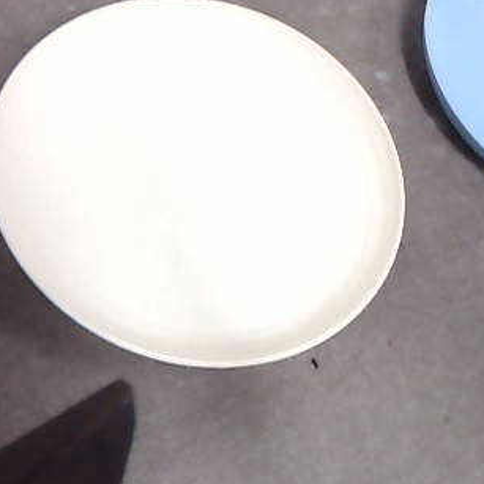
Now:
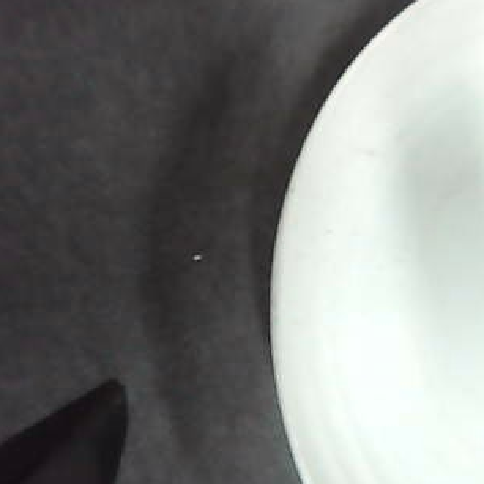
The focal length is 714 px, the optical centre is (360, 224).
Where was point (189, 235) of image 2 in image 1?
out of view
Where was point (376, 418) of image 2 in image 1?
[73, 250]
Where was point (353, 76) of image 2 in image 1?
[25, 68]
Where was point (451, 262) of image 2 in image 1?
[113, 170]
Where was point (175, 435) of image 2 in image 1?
out of view
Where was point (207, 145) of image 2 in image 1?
out of view
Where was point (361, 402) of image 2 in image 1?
[62, 241]
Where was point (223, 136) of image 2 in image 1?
out of view
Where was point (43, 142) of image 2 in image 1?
out of view
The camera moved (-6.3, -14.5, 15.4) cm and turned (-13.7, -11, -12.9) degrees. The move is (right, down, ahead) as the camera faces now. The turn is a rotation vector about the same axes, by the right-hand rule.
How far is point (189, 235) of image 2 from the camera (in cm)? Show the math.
Same point in image 1: out of view, so can't triangulate
Estimated depth ≈ 19.4 cm
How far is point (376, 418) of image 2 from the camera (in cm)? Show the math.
Same point in image 1: (73, 250)
Lens distortion: small
Without the rotation = (73, 250) rotated by (13.7, 11, 12.9) degrees = (236, 33)
Shift in y = 33 − 418 = -385 px
Pixels from centre = 33 − 224 = -191 px
Depth = (focal length × move down − pixels from centre × move ahead) ÷ shift = (714 × (-14.5) − (-191) × 15.4) ÷ (-385) = (-10353 − (-2941.4)) ÷ (-385) = -7411.6 ÷ (-385) = 19.3 cm
